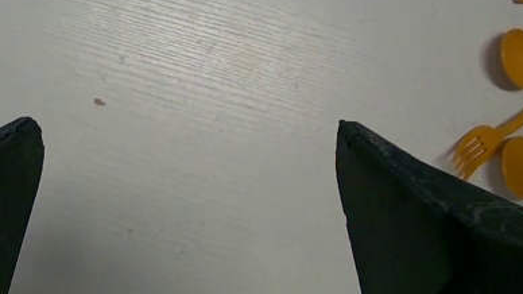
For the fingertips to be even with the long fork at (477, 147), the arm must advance 106 millimetres.
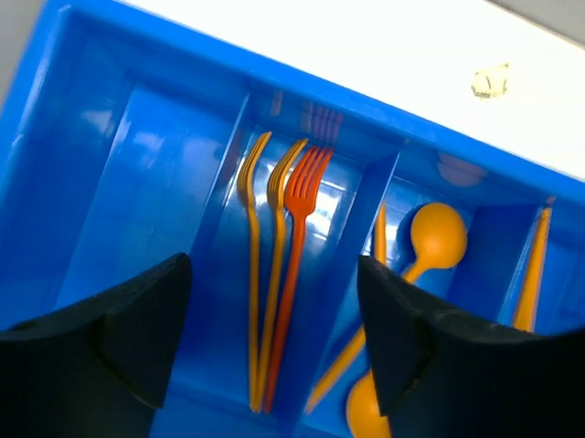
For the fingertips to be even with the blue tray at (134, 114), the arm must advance 118 millimetres.
